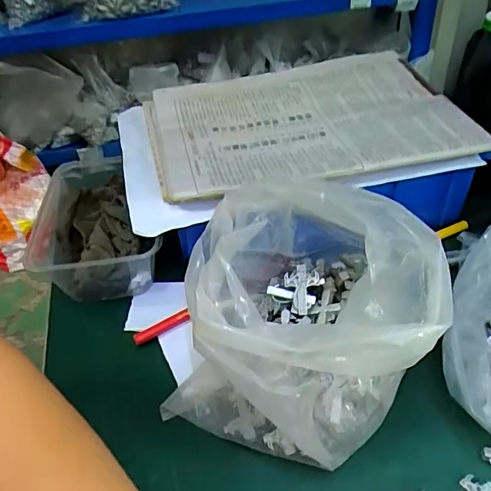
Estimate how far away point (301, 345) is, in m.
0.241
